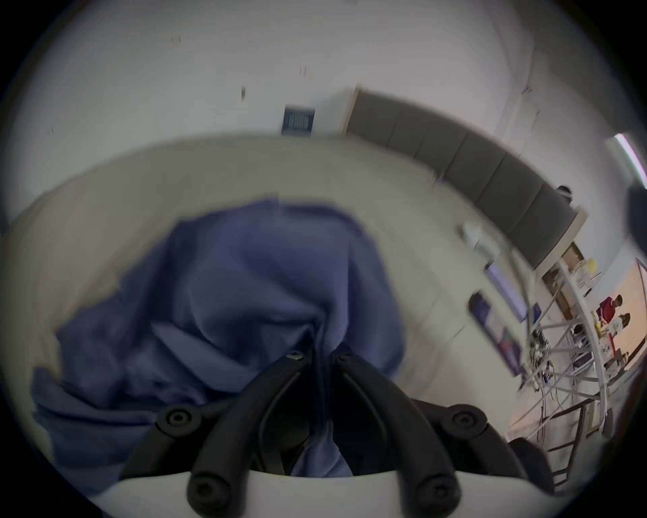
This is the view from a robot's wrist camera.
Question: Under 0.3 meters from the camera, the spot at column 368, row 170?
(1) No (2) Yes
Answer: 1

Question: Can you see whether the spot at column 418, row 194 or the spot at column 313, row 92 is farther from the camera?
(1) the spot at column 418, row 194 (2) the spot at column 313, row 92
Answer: 2

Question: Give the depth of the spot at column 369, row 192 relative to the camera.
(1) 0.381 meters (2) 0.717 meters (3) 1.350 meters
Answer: 1

